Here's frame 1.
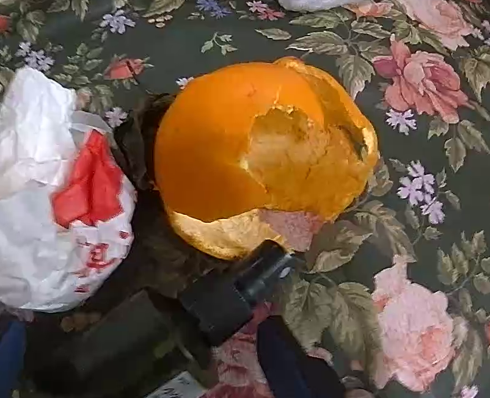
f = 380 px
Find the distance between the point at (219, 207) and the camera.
10.2 centimetres
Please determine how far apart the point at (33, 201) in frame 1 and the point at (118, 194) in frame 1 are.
2.6 centimetres
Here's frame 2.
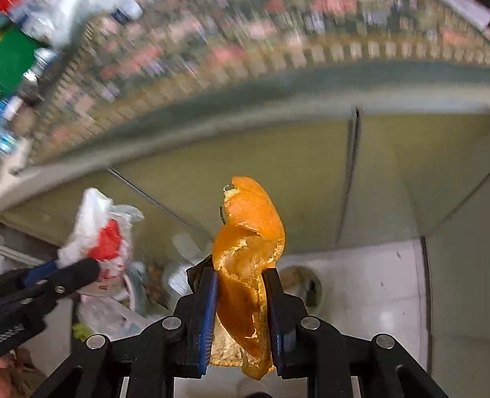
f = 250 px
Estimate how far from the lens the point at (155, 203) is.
45.8 centimetres
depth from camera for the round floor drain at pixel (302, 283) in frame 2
74.6 centimetres
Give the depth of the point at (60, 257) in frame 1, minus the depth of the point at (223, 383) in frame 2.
-61.5 centimetres
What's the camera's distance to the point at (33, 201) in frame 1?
9.0 centimetres
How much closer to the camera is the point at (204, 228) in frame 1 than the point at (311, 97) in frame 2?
12.0 centimetres
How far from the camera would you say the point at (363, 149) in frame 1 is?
10.7 centimetres
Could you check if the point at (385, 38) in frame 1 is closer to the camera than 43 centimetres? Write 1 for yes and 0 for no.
1
